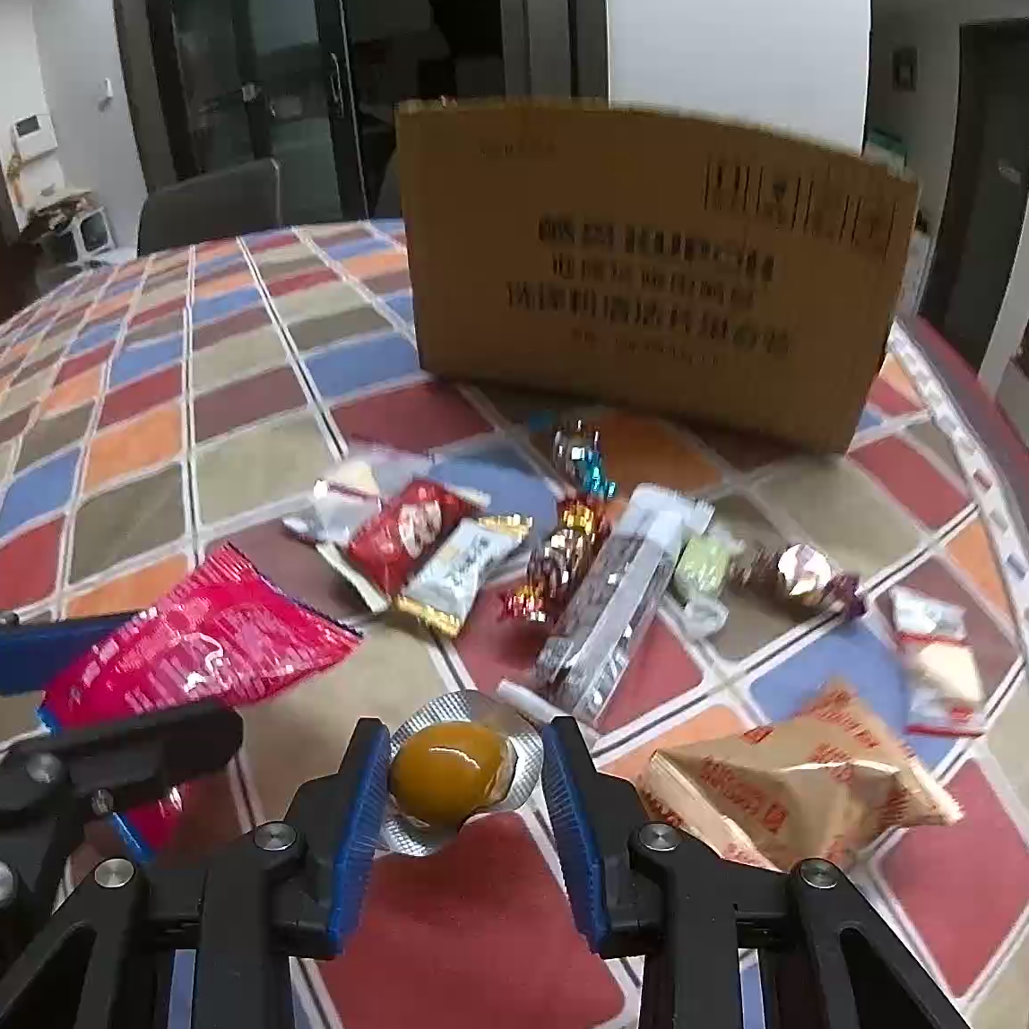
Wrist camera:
> To carry something from the puffy gold packet at pixel (823, 781) over to the small yellow snack at pixel (449, 773), which direction in the camera image does the arm travel, left or right?
(1) left
(2) right
1
> If a scanner swept across the photo starting from its right edge, which would it reach first, the small yellow snack at pixel (449, 773) or the puffy gold packet at pixel (823, 781)?
(1) the puffy gold packet
(2) the small yellow snack
1
> Which side should I shove the brown cardboard box at pixel (688, 267) from, right or left, so it slides out of the frame across the more distant side edge?
(1) right
(2) left
1
